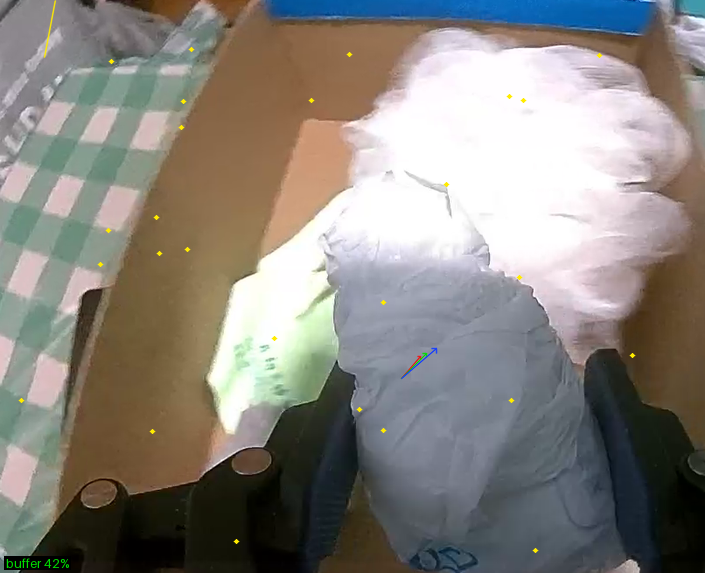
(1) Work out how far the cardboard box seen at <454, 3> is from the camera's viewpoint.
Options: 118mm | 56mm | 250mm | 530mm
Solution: 250mm
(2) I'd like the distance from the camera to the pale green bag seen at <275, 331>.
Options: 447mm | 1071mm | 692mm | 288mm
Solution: 288mm
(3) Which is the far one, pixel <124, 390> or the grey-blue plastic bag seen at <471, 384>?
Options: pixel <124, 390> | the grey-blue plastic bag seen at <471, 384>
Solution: pixel <124, 390>
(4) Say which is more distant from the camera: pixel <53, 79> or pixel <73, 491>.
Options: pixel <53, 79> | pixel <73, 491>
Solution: pixel <53, 79>
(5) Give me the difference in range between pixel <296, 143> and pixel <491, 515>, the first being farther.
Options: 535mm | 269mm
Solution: 269mm
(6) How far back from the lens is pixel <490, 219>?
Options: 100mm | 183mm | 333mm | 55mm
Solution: 183mm
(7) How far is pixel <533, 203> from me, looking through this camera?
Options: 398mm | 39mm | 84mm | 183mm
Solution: 183mm
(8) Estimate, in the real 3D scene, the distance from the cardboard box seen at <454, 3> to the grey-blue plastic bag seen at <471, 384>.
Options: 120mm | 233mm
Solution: 233mm
